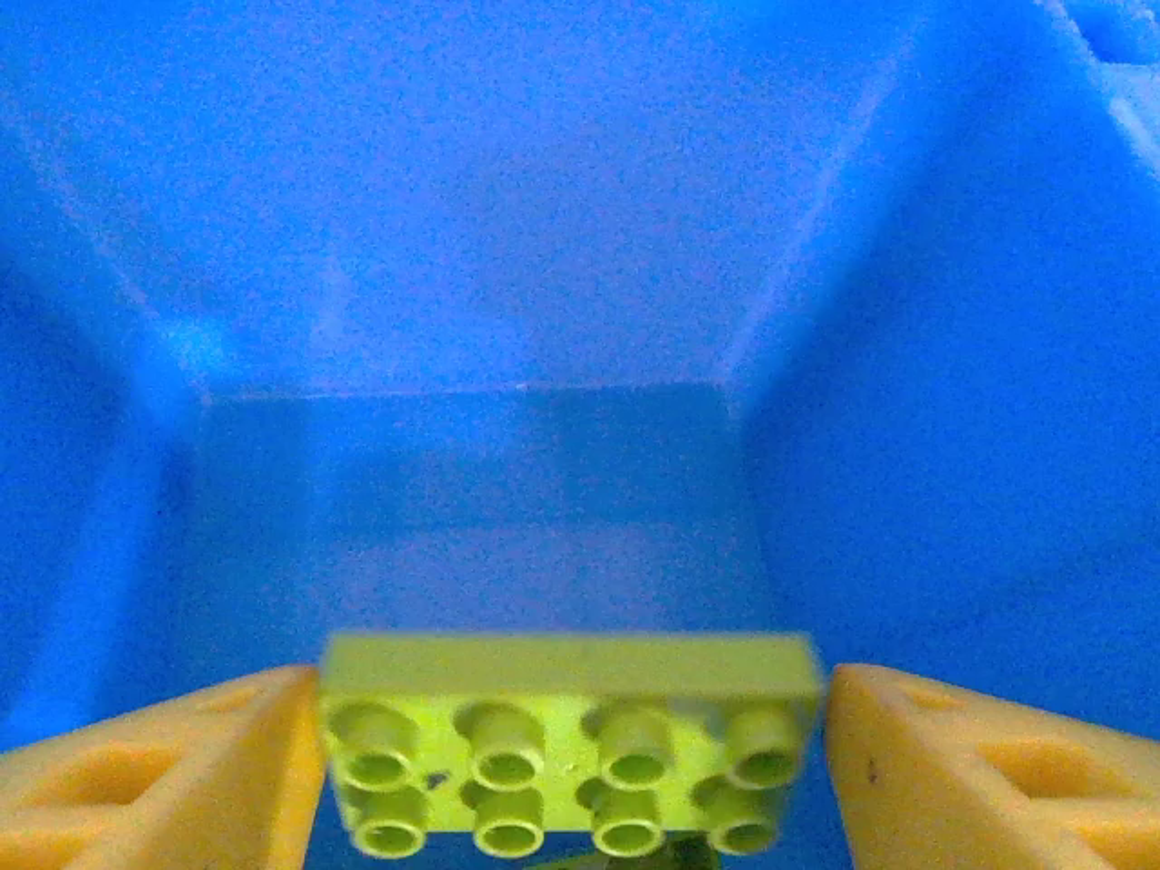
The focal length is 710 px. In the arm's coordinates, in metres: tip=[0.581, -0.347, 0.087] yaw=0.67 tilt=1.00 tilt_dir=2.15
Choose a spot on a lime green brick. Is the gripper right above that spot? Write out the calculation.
Lime green brick: at (571, 753)
Going straight down, the gripper lands at: (575, 706)
Offset right in the picture ≈ -0.001 m
Offset up in the picture ≈ -0.007 m
Picture right, in the arm's axes = (cos(yaw), sin(yaw)) = (cos(0.67), sin(0.67)) = (0.784, 0.621)
Picture up, in the arm's axes = (-sin(yaw), cos(yaw)) = (-0.621, 0.784)
Move = offset right × picture right + offset up × picture up = -0.001 × (0.784, 0.621) + (-0.007) × (-0.621, 0.784) = (0.004, -0.006) m
Goal = tip + move = (0.581, -0.347) + (0.004, -0.006) = (0.585, -0.353) m
Length of the move = √(0.004² + (-0.006)²) = 0.007 m
Lined up (within 0.02 m)? 0.007 < 0.02, so yes
